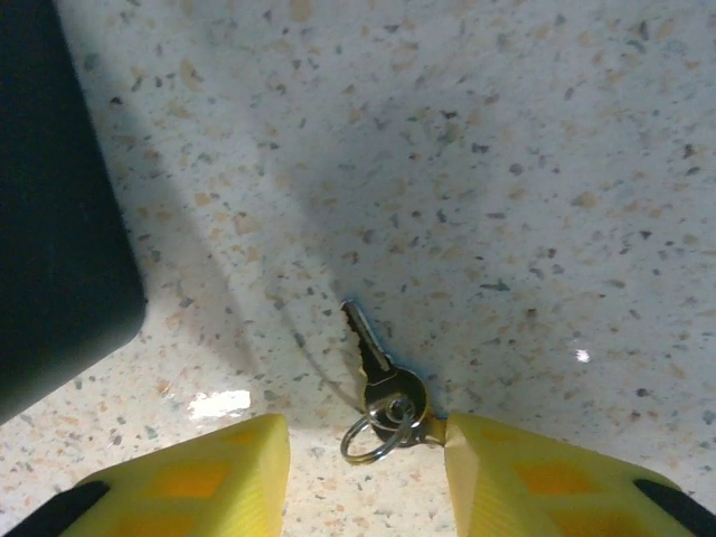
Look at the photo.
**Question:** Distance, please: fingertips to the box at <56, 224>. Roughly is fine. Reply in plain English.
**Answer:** The fingertips are 71mm from the box at <56, 224>.

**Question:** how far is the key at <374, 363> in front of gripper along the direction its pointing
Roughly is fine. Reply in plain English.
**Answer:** Something like 6mm.

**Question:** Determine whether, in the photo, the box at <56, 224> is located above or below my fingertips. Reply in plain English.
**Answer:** In the photo, the box at <56, 224> is above the fingertips.

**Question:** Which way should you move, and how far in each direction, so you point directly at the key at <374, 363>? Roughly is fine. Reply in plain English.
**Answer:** Needs 2mm right and 14mm up to point at the key at <374, 363>.

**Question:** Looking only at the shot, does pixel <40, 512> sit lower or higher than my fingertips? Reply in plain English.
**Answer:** In the shot, pixel <40, 512> appears lower than the fingertips.

